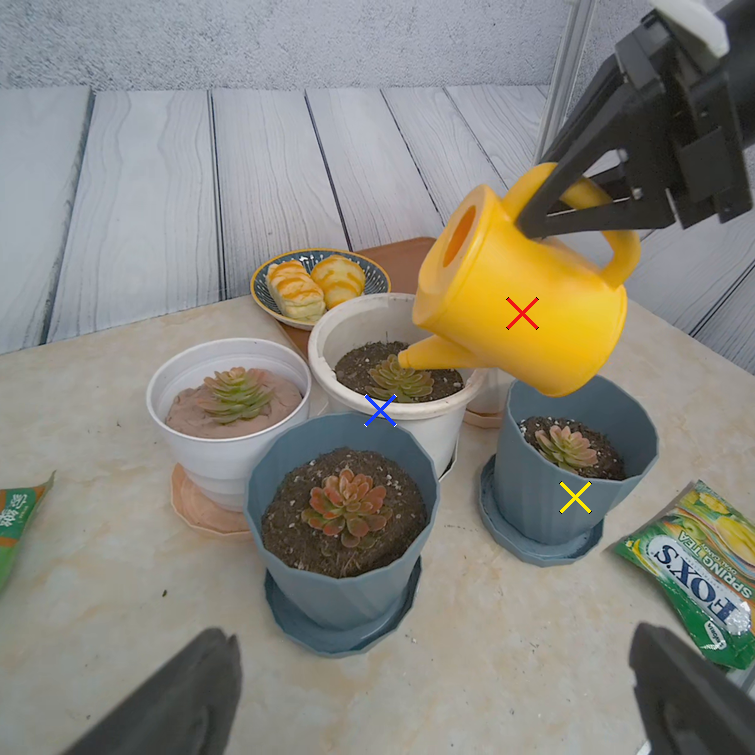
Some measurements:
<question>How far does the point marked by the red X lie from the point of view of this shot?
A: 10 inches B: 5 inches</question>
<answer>A</answer>
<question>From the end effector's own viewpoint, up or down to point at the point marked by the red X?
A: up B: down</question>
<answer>A</answer>
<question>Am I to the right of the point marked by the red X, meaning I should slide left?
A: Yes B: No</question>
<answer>B</answer>
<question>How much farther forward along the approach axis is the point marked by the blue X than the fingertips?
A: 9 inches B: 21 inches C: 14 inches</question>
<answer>A</answer>
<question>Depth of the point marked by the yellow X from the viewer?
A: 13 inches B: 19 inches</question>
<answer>A</answer>
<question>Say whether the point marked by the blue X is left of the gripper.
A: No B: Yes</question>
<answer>B</answer>
